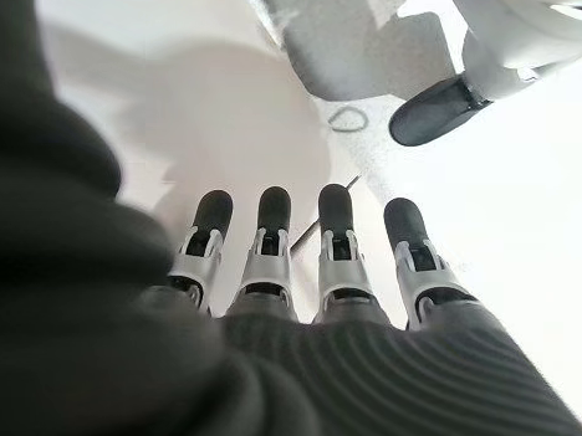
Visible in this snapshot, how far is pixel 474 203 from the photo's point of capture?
20.75 inches

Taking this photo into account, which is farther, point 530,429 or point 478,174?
point 478,174

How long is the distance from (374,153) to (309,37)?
0.193 meters

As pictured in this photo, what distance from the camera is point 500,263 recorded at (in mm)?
537

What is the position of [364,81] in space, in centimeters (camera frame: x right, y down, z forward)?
(10.5, -19.5, 52.6)

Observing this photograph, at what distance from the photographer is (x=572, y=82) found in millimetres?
461

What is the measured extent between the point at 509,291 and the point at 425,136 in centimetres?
25.3

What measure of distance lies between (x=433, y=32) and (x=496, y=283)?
35.6 centimetres

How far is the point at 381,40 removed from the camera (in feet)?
1.667

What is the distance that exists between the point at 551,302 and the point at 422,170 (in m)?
0.250

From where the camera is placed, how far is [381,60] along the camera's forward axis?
51.4 cm

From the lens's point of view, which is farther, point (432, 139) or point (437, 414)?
point (432, 139)

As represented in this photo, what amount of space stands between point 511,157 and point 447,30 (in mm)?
186

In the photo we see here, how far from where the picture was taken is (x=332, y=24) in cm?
51.9

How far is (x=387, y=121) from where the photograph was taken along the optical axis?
532 mm

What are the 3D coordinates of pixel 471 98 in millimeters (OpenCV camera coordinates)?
(213, -142, 445)

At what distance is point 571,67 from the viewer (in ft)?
1.504

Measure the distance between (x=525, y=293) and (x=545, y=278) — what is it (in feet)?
0.106

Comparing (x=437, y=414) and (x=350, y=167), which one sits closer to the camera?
(x=437, y=414)

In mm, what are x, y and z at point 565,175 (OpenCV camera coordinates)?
(349, -54, 488)

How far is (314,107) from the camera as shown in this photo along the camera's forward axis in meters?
0.472
